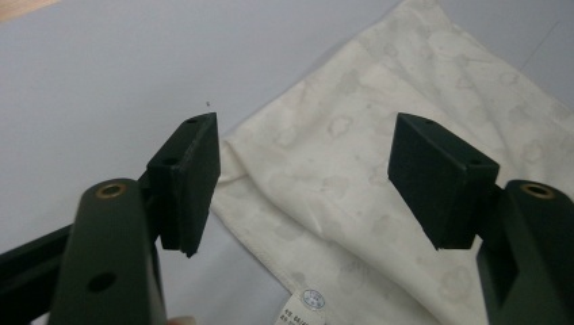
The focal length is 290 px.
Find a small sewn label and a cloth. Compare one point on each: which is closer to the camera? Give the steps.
Small sewn label: pixel (309, 301), depth ≈ 15.9 cm
Cloth: pixel (309, 206), depth ≈ 18.1 cm
Depths: 15.9 < 18.1
Answer: small sewn label
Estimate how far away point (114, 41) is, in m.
0.22
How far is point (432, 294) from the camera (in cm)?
16.5
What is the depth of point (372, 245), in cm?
17.3
